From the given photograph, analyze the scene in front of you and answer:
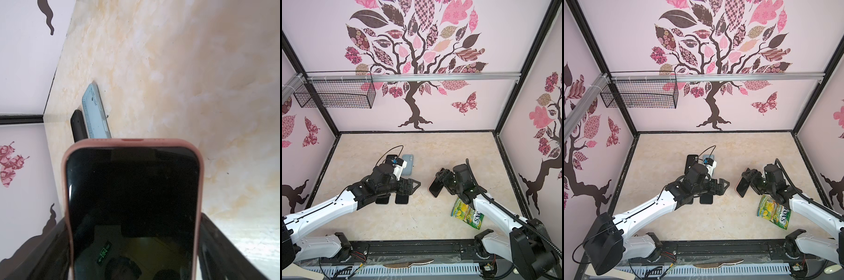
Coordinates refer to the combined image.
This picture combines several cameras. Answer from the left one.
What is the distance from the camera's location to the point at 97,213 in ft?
0.27

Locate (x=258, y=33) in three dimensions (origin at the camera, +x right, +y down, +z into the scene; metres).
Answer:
(0.097, -0.082, 0.129)

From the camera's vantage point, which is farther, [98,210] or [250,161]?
[250,161]

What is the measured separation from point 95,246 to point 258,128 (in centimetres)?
14.8

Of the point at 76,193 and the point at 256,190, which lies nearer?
the point at 76,193

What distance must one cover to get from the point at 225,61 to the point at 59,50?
0.55 m

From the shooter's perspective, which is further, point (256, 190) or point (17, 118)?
point (17, 118)

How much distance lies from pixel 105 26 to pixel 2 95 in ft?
1.90

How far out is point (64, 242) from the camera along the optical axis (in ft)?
0.27

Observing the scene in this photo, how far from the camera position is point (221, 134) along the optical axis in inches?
6.23

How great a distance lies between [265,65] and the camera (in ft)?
0.42

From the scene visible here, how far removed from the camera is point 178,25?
17.8cm

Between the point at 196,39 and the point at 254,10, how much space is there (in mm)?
51

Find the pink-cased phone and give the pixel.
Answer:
[132, 206]

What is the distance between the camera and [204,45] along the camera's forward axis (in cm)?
16.1

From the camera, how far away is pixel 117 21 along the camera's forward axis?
0.26m

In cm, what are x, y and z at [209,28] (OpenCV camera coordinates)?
(6.9, -10.5, 15.6)

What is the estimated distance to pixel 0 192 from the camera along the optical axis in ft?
2.04
